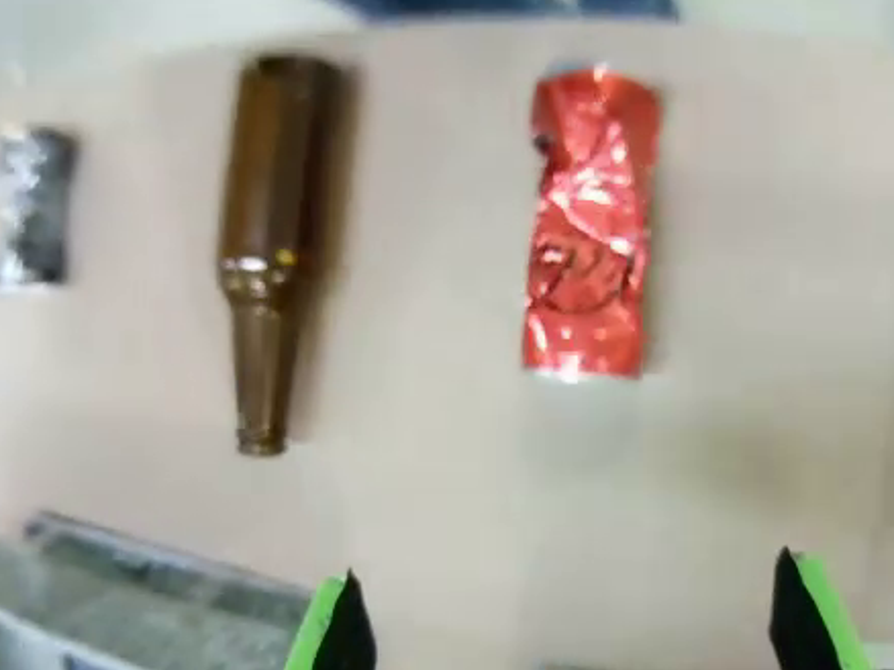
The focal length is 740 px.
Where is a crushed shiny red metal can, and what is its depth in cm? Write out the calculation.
Position in the image: (592, 221)
Endpoints: (587, 377), (598, 67)
Span in the image = sqrt((598 - 587)**2 + (377 - 67)**2) = 310 px
Physical span ~ 12.1 cm
Depth = focal length * physical span / span in the image = 740 * 12.1 / 310 = 28.9 cm
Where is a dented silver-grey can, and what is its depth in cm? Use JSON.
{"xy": [29, 207], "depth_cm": 37.0}
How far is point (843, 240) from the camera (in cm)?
29.2
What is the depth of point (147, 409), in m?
0.400
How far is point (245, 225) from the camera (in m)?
0.312
